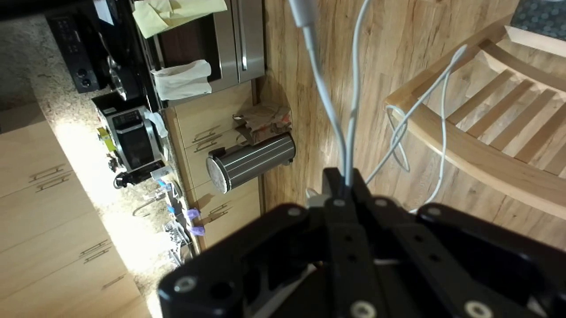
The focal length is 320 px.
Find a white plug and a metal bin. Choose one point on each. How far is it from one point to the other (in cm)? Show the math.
White plug: at (303, 13), depth ≈ 14.1 cm
Metal bin: at (252, 161), depth ≈ 242.9 cm
Gap in the image plane ≈ 26.2 cm
Depth gap = 242.9 − 14.1 = 228.8 cm
Distance = √(gap in the image plane² + depth gap²) = √(26.2² + 228.8²) = 230.3 cm
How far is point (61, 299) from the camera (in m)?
2.622
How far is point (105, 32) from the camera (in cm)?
200.0
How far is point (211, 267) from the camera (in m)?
0.092
